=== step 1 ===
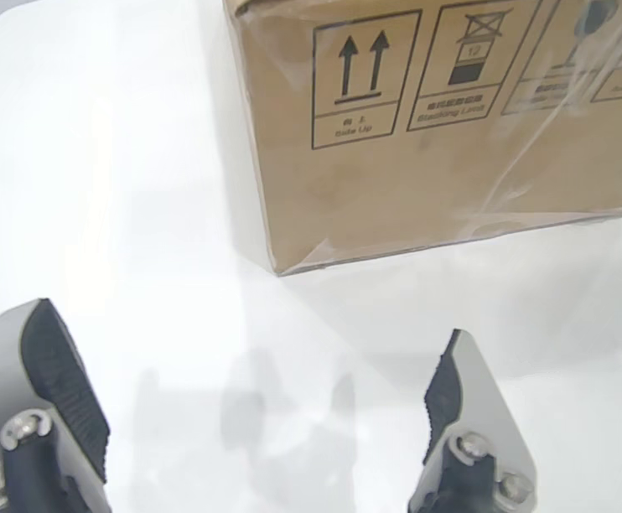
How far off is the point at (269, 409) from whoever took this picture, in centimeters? 22
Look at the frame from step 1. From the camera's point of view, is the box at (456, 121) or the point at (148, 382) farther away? point at (148, 382)
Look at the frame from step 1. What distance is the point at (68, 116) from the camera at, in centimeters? 34
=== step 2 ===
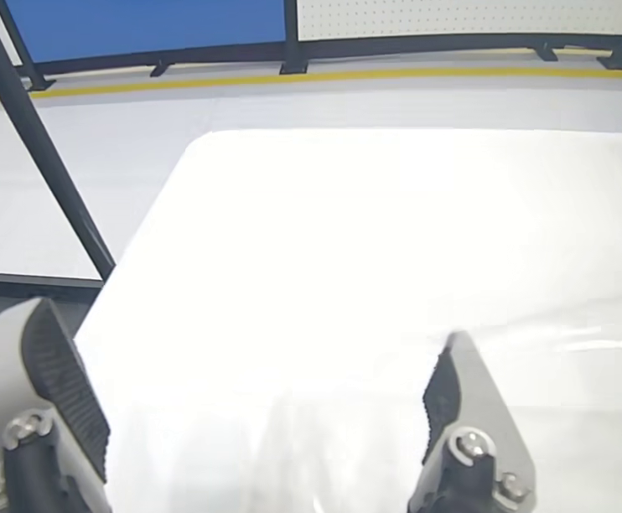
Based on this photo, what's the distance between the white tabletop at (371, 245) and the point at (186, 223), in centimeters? 13
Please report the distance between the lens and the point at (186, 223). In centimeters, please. 29
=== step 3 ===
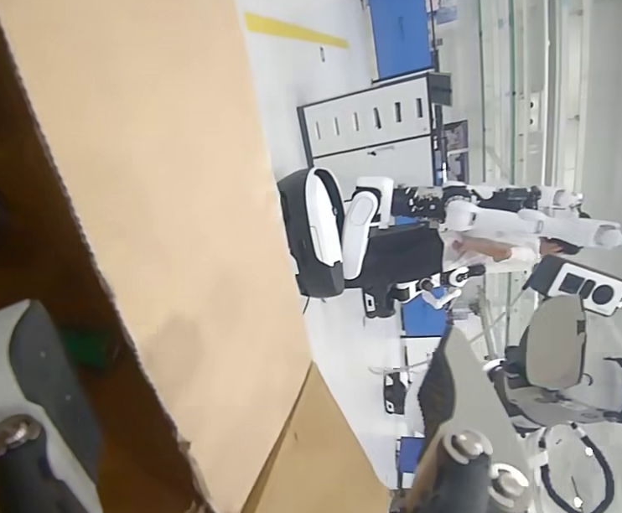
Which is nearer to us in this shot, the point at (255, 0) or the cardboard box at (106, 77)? cardboard box at (106, 77)
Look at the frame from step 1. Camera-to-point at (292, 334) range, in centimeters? 24
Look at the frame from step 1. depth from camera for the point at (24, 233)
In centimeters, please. 28
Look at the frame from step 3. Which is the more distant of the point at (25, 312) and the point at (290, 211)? point at (290, 211)
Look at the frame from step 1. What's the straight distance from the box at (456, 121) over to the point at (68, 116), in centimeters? 32
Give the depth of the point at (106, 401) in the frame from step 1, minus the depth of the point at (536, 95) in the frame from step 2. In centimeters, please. -162
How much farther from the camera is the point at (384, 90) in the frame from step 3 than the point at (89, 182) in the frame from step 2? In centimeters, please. 142
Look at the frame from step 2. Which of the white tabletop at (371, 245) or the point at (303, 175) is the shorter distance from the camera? white tabletop at (371, 245)
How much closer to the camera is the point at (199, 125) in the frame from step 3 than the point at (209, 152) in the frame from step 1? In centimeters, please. 16
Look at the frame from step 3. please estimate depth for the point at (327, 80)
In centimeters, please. 384
